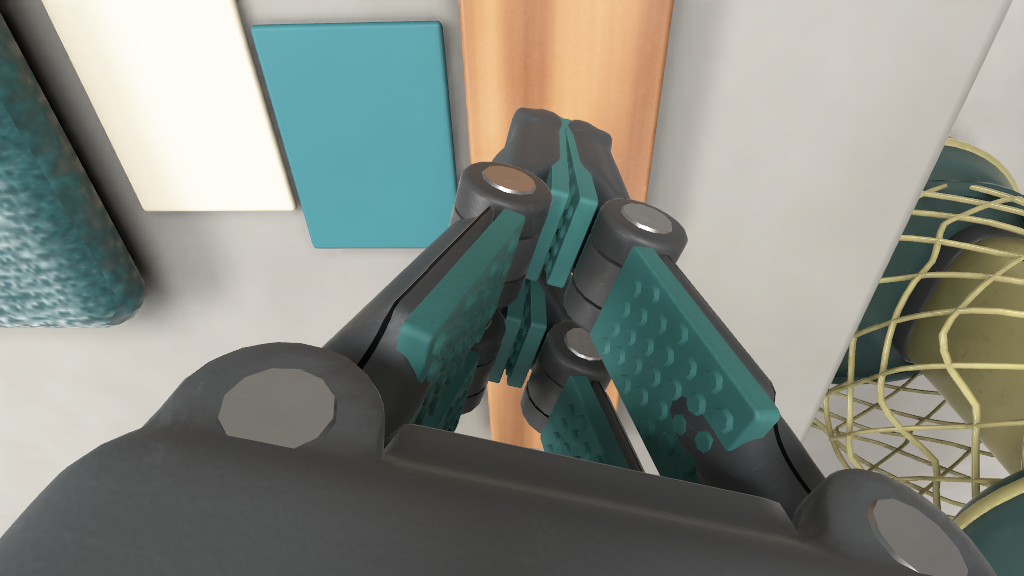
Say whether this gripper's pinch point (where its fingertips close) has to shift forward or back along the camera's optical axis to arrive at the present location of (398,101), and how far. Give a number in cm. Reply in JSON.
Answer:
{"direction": "forward", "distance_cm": 12.3}

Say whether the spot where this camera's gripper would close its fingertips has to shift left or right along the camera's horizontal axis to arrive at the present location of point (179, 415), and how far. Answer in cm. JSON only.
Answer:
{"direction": "left", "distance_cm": 2.9}

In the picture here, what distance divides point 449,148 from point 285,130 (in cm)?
8.5

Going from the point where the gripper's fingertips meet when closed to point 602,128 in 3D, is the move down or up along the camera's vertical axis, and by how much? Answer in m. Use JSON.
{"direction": "up", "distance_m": 0.061}

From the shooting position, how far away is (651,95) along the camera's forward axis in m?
0.23

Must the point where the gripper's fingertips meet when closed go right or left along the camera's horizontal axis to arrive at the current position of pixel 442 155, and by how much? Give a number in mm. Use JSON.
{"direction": "left", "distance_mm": 42}

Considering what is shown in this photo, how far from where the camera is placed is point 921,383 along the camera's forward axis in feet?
4.62

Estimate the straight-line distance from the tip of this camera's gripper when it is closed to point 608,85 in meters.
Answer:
0.13

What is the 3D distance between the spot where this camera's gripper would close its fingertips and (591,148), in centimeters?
2.7

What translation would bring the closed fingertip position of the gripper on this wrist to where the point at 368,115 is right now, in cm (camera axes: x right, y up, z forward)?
(-7.8, 7.3, 12.7)

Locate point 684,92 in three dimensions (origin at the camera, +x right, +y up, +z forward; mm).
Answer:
(84, 95, 248)

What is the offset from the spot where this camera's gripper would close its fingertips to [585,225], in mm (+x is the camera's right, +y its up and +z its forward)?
(8, -3, -35)

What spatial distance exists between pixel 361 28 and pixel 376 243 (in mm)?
114

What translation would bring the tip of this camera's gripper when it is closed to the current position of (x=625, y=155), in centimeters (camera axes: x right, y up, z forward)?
(4.9, 5.0, 11.9)

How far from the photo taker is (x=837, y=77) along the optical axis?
0.792ft

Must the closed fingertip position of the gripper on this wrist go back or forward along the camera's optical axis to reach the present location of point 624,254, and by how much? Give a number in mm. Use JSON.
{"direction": "back", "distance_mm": 45}

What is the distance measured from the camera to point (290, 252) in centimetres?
31.1

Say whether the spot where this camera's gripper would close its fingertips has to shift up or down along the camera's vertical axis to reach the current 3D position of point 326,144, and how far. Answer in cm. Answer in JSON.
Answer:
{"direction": "up", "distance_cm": 6.1}

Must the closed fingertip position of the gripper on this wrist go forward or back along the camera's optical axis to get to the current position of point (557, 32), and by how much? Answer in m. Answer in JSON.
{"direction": "forward", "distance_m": 0.089}
